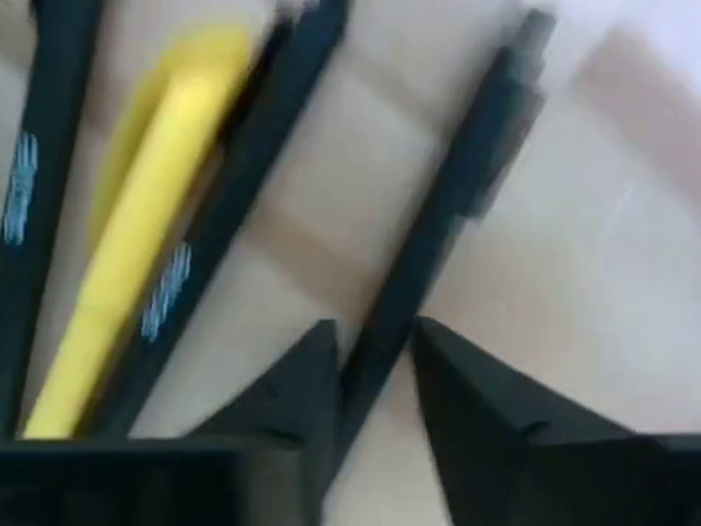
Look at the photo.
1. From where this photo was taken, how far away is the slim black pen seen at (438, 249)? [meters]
0.095 m
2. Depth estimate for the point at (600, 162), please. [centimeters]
10.2 cm
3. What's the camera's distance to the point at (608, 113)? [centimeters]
10.0 cm
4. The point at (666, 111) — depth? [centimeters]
10.2 cm
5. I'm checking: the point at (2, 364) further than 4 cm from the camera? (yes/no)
Yes
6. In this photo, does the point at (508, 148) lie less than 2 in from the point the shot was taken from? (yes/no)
No
